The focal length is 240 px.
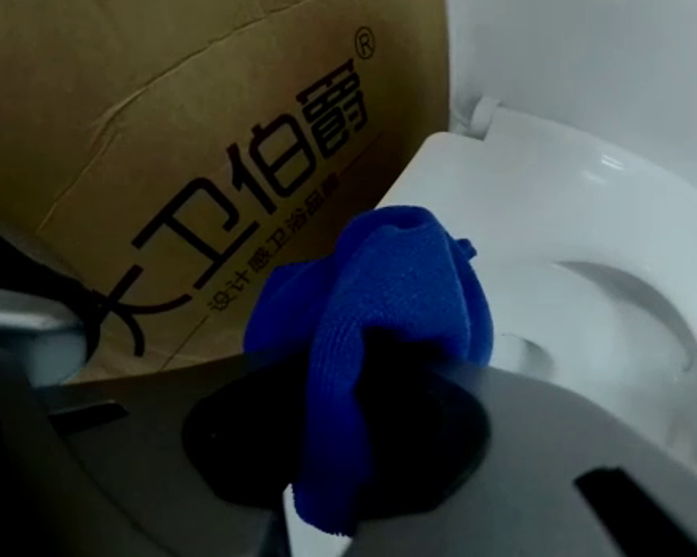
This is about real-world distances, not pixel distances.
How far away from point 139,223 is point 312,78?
185 mm

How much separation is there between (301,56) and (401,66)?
16.2cm

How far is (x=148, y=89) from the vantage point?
86 millimetres

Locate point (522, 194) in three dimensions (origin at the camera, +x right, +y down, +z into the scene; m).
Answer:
(0.111, -0.047, 0.127)

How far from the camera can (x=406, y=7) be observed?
0.553 ft

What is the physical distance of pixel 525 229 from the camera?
125 millimetres

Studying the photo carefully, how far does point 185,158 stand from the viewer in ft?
0.43

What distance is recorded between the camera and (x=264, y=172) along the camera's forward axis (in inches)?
7.34

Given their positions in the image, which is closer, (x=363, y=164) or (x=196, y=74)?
(x=196, y=74)

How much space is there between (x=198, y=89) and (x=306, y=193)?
14.2 cm

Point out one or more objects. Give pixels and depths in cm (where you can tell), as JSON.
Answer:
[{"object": "toilet seat", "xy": [589, 179]}, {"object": "cardboard box", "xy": [144, 59], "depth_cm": 7.2}]

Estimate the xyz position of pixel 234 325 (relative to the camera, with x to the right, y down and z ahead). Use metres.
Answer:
(-0.129, 0.058, 0.266)

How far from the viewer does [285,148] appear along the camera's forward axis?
0.613 feet

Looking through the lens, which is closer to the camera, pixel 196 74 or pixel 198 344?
pixel 196 74

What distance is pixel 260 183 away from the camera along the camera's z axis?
189 millimetres

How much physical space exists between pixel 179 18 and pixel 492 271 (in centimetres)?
24.1

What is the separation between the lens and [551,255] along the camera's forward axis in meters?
0.12

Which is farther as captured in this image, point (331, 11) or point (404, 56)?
point (404, 56)
